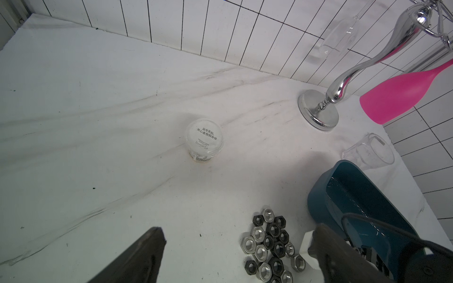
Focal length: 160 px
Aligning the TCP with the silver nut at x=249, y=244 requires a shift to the right.
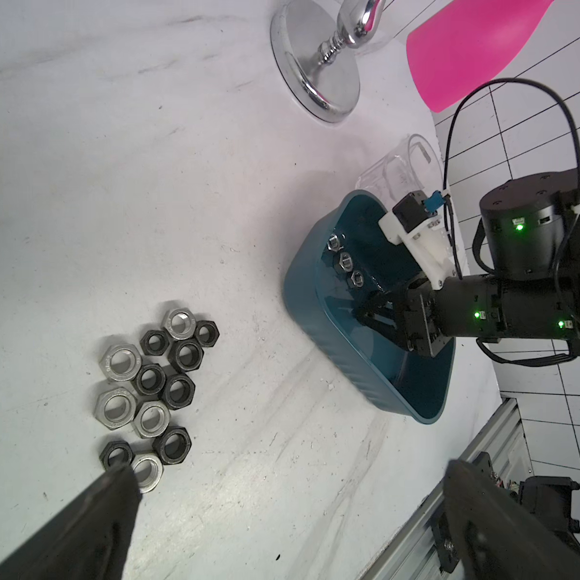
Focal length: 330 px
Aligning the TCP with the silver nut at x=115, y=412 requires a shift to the left.
